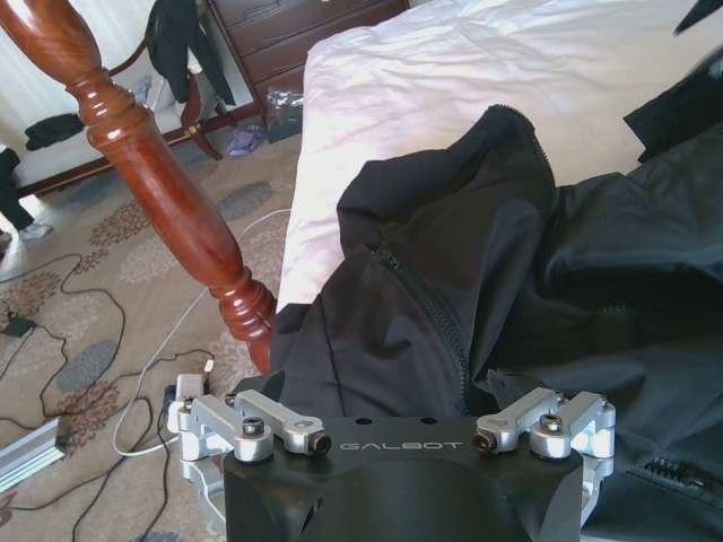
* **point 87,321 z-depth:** 1.9 metres.
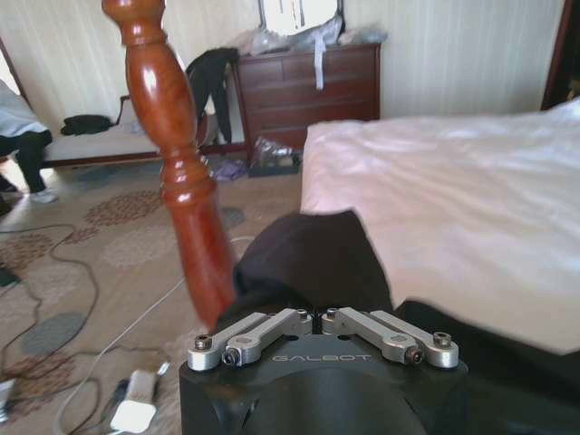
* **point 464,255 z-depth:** 0.6 metres.
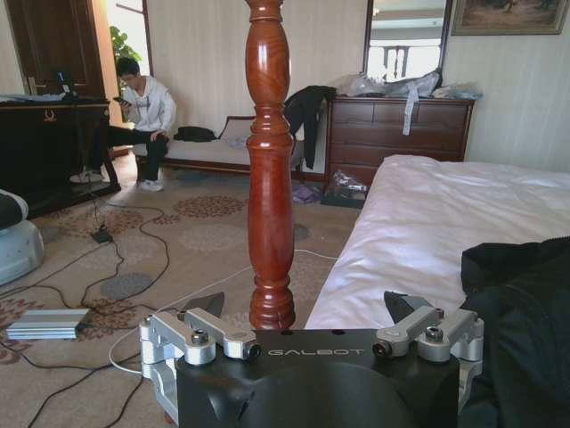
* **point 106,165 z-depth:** 3.2 metres.
